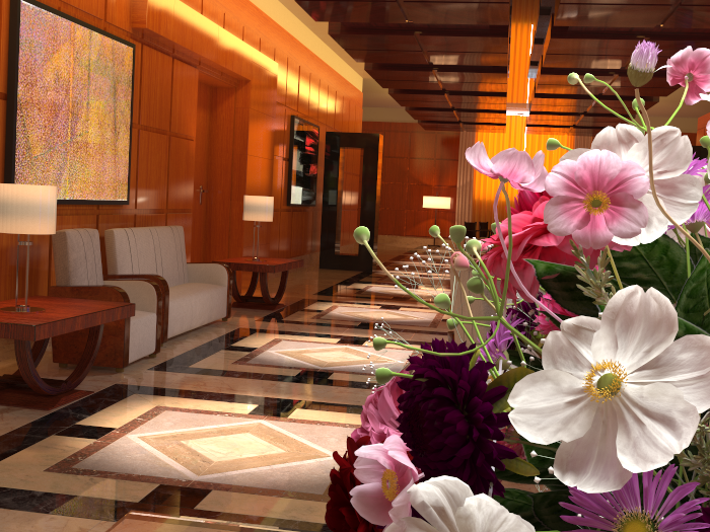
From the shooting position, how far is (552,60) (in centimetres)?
1195

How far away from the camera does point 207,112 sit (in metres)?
11.4

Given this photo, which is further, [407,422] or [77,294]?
[77,294]

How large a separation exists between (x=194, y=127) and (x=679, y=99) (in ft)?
52.5

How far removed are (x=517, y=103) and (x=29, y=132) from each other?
20.0m

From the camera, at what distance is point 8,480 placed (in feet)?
12.7

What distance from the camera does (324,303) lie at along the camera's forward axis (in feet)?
36.1

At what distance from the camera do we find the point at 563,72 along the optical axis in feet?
43.4

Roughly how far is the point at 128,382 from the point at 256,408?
41.6 inches

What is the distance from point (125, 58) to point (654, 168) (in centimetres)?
787

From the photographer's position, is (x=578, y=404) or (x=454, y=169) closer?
(x=578, y=404)

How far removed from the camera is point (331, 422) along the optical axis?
518cm

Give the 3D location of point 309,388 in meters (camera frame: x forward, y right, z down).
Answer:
(6.05, -0.30, 0.82)

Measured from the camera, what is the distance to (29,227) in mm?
5052

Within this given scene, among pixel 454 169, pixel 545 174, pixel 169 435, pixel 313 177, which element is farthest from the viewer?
pixel 454 169

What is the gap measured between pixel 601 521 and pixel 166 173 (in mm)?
9112

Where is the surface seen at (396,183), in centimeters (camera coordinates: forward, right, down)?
(2768, 127, -254)

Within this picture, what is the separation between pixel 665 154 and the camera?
20.7 inches

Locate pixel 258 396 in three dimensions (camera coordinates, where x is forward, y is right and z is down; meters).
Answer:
(5.73, -0.62, 0.83)

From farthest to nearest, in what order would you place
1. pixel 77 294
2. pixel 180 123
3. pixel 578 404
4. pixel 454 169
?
pixel 454 169 → pixel 180 123 → pixel 77 294 → pixel 578 404

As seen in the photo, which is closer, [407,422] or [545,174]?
[545,174]

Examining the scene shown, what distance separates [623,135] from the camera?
21.5 inches

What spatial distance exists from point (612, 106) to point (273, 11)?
23.6ft
